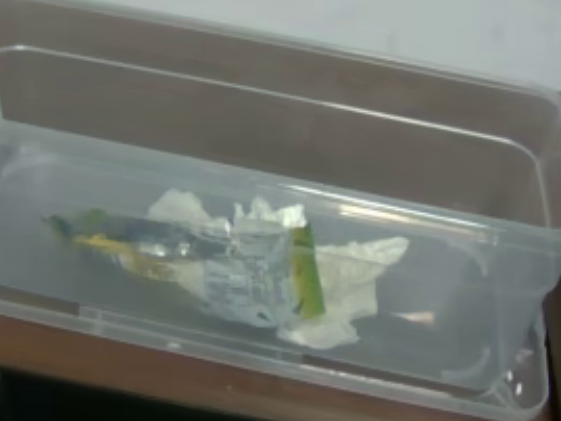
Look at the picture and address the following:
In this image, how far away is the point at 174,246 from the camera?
0.952 feet

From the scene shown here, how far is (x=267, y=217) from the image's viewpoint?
264mm

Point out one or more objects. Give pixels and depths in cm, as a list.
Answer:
- snack wrapper (119, 242): 30.0 cm

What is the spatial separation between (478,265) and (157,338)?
150 mm

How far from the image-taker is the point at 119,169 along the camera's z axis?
0.265m

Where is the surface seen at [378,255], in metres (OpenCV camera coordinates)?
(0.039, 0.017, 0.267)

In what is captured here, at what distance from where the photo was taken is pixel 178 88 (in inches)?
14.86

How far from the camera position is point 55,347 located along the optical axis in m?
0.314

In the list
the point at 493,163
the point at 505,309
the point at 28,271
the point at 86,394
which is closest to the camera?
the point at 86,394

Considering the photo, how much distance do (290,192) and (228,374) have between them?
0.100m

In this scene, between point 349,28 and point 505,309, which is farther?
point 349,28

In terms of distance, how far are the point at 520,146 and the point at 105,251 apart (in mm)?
212

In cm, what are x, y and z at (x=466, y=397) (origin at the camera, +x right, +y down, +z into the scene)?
(8.3, 8.3, 30.3)

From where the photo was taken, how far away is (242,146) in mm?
391

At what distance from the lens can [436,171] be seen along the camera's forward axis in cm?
37.1

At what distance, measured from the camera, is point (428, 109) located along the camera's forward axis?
0.351 m

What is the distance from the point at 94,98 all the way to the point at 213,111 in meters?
0.070

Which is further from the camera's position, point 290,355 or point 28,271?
point 28,271
